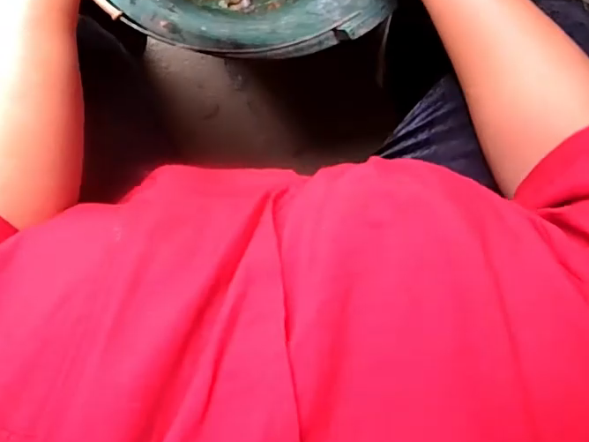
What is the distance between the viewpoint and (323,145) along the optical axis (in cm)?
83.7

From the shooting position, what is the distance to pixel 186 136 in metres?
0.776

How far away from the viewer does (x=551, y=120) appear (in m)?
0.288

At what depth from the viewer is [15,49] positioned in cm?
23.7

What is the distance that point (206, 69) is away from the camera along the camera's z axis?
0.743 m

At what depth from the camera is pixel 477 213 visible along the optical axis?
23.3 cm

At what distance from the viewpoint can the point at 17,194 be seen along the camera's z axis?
23.8 centimetres

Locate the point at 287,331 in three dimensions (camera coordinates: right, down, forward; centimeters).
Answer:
(-0.2, 3.9, 19.0)

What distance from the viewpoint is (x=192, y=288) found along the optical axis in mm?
197

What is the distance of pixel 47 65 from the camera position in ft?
0.818
